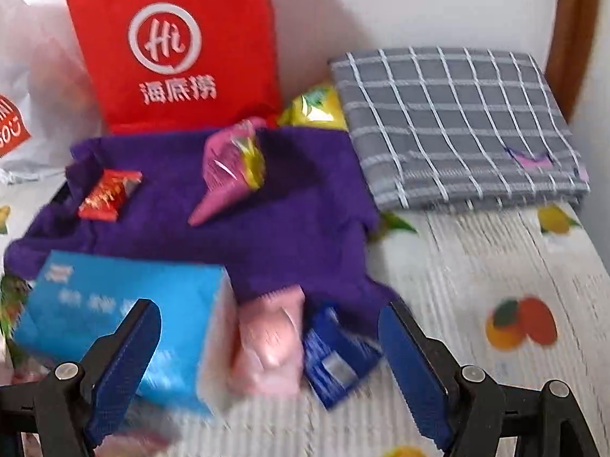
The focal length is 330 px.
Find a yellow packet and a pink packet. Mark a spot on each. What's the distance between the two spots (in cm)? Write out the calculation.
Yellow packet: at (317, 109), depth ≈ 38.0 cm
Pink packet: at (271, 341), depth ≈ 20.8 cm
Offset across the image ≈ 21.7 cm
Depth offset = 38.0 - 20.8 = 17.2 cm
Total distance = √(offset across the image² + depth offset²) = √(21.7² + 17.2²) = 27.7 cm
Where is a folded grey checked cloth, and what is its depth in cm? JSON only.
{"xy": [456, 126], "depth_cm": 34.2}
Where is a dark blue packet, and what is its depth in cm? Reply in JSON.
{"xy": [335, 354], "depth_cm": 20.2}
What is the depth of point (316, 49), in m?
0.418
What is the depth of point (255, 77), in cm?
34.4
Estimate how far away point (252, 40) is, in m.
0.313
